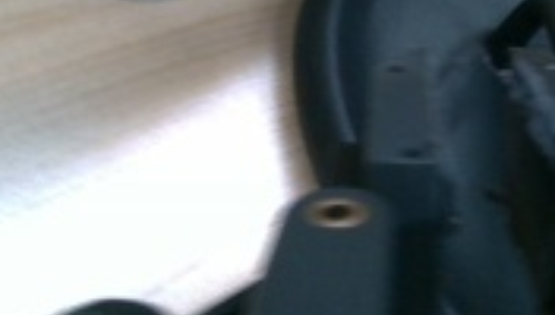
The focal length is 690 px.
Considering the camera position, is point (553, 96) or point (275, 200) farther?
point (275, 200)

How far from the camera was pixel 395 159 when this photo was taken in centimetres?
8.1

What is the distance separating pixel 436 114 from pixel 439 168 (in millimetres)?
12

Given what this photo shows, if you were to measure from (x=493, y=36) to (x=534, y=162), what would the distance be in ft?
0.393

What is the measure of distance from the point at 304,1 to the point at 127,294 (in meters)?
0.090

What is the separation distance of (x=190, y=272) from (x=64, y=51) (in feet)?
0.220

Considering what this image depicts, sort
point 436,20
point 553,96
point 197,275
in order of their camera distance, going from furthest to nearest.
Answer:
point 436,20 → point 197,275 → point 553,96

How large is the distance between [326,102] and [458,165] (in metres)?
0.040

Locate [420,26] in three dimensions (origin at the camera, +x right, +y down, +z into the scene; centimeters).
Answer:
(4.2, -3.8, 19.6)

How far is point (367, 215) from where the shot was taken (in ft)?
0.248

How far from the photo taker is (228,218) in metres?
0.184

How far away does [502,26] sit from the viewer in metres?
0.193

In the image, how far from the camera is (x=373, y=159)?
81 millimetres

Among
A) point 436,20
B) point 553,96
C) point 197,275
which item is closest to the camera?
point 553,96

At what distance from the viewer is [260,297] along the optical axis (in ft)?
0.213

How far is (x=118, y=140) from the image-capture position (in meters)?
0.185

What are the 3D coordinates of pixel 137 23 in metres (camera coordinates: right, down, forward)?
(-0.038, -0.037, 0.197)

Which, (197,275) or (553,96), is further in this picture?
(197,275)

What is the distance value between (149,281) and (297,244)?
11.0cm

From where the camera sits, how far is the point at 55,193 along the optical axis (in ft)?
0.583

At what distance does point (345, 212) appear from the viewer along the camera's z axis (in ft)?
0.256

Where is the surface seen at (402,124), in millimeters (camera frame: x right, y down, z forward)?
(16, -4, 88)

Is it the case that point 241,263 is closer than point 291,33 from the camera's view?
Yes
